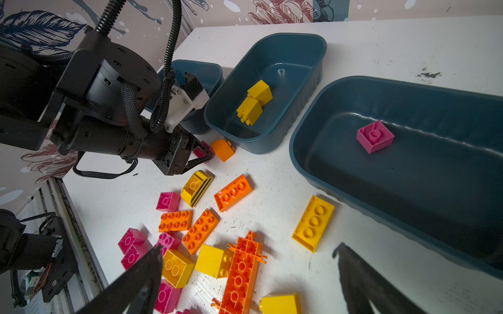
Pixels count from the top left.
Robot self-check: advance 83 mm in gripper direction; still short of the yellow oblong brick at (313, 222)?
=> yes
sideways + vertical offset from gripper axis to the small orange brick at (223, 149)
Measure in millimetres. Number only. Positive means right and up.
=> -49, -55
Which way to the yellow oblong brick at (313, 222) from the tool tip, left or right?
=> right
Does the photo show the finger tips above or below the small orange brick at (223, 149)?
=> below
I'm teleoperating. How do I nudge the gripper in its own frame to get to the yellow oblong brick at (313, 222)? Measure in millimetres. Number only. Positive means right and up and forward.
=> 87, -98, 111
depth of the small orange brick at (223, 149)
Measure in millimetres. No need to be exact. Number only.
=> 333
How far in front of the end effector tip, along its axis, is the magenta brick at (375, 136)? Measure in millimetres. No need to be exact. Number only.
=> 175
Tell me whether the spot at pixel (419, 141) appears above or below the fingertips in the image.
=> above
